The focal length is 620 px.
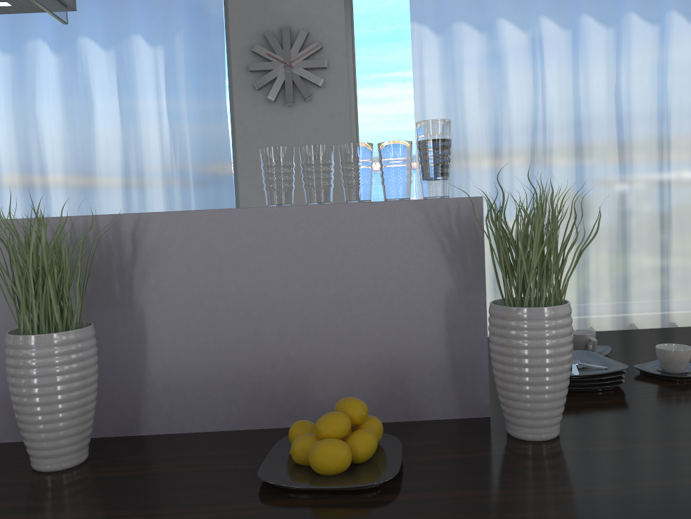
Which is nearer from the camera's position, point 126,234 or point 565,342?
point 565,342

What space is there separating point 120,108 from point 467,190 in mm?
2366

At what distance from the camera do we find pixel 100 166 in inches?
163

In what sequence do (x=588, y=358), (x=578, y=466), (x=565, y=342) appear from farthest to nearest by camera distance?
(x=588, y=358) > (x=565, y=342) > (x=578, y=466)

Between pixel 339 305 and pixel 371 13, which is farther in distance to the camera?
pixel 371 13

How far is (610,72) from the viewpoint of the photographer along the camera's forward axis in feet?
13.5

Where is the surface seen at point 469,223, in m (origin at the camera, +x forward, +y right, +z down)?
(1.23, 0.25, -0.07)

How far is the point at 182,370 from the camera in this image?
4.07ft

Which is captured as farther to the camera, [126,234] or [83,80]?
[83,80]

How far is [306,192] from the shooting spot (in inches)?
49.5

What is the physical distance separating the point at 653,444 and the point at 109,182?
381 cm

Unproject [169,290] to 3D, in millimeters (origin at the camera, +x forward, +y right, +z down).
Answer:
(1229, -350, 62)

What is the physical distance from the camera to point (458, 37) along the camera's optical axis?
162 inches

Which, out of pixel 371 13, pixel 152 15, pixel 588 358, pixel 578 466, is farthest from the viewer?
pixel 371 13

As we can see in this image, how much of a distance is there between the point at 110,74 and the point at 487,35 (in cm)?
250

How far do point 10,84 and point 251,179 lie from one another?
1.70 metres

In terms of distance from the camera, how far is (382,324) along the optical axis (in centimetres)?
124

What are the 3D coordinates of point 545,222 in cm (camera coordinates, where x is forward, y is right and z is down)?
(422, 136, -25)

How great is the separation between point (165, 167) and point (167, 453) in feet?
10.6

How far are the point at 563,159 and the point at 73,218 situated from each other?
3.60m

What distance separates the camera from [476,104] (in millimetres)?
4117

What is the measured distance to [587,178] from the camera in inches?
166

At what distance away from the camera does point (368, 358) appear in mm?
1245
